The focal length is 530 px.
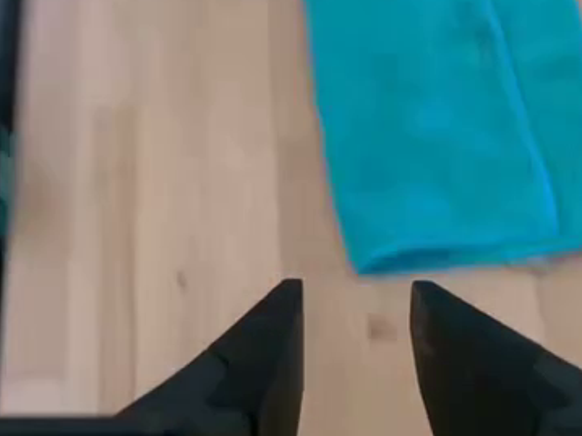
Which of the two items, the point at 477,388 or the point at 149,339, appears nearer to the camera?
the point at 477,388

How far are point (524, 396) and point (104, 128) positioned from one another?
354 mm

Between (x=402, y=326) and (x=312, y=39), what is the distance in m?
0.194

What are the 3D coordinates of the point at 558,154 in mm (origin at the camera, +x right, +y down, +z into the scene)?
(154, -36, 295)

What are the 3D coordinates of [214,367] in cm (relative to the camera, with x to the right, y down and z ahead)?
(-1.0, 1.9, 6.9)

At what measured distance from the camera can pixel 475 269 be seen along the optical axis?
11.60 inches

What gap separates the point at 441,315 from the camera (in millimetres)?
89

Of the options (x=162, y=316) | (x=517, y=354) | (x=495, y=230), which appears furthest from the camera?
(x=162, y=316)

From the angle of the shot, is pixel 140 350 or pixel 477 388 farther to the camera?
pixel 140 350

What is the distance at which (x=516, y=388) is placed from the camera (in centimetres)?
6.5

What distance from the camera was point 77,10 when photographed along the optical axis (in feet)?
1.310

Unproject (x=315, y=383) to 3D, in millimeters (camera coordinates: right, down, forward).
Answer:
(14, 94, 300)

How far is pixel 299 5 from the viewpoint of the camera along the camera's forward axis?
1.182 feet

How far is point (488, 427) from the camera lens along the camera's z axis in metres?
0.072

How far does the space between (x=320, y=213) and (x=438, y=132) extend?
0.283 feet

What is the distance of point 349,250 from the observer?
31.1 centimetres

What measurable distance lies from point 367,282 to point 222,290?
3.44 inches

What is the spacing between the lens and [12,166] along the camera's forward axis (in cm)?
37.9

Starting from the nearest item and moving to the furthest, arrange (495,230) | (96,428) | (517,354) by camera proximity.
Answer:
(96,428), (517,354), (495,230)

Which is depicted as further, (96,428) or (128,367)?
(128,367)

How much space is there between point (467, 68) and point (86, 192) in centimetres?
25.9

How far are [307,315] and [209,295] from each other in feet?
0.201

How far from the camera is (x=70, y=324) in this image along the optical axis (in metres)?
0.340
